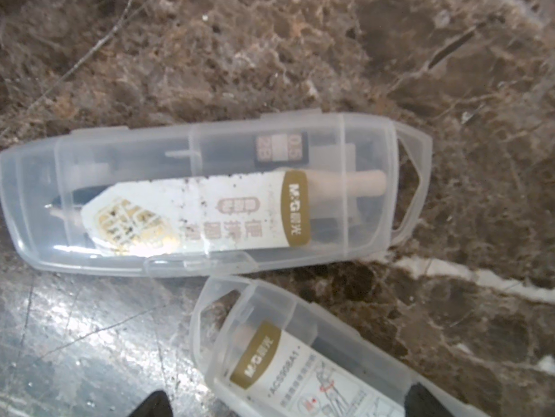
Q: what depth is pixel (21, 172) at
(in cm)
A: It's 10.2cm away.
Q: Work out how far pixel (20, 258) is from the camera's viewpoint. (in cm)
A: It's 12.3cm away.
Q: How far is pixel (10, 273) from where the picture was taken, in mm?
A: Looks like 124mm.
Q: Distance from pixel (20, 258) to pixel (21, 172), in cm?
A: roughly 4.1cm
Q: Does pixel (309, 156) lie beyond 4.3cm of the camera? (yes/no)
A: Yes.
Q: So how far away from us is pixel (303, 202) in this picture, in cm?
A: Around 9.3cm.
